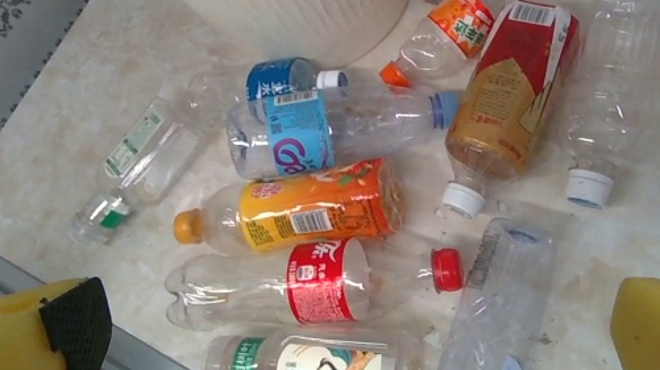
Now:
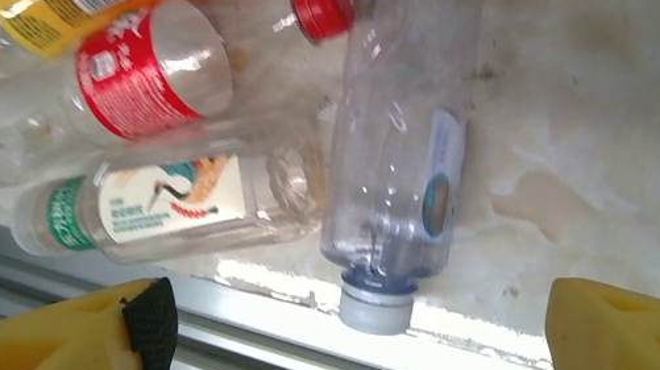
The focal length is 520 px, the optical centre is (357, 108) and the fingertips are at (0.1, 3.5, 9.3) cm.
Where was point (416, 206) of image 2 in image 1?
out of view
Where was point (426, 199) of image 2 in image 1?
out of view
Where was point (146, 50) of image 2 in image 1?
[337, 271]
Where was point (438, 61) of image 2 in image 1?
[514, 323]
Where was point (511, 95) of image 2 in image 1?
[560, 359]
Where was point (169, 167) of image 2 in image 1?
[333, 350]
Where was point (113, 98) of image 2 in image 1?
[306, 294]
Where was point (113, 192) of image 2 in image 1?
[290, 357]
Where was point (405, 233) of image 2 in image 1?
out of view
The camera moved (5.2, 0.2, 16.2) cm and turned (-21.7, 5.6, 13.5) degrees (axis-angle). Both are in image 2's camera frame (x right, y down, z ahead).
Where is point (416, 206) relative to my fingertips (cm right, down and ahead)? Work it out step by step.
Same point in image 1: out of view, so can't triangulate
Depth ≈ 20.9 cm
Right of the camera = (x − centre x) × depth ÷ focal length = (416 − 357) × 20.9 ÷ 520 = 2.4 cm
Down from the camera = (y − centre y) × depth ÷ focal length = (206 − 108) × 20.9 ÷ 520 = 3.9 cm
From the fingertips = (right, down, depth) − fingertips = (2.4, 3.9, 20.9) − (0.1, 3.5, 9.3) = (2.3, 0.4, 11.6) cm
Between the fingers? no
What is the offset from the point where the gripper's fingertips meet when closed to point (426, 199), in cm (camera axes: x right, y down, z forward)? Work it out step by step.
Same point in image 1: out of view, so can't triangulate
Depth ≈ 21.2 cm
Right of the camera = (x − centre x) × depth ÷ focal length = (426 − 357) × 21.2 ÷ 520 = 2.8 cm
Down from the camera = (y − centre y) × depth ÷ focal length = (199 − 108) × 21.2 ÷ 520 = 3.7 cm
From the fingertips = (right, down, depth) − fingertips = (2.8, 3.7, 21.2) − (0.1, 3.5, 9.3) = (2.7, 0.2, 11.9) cm
Between the fingers? no
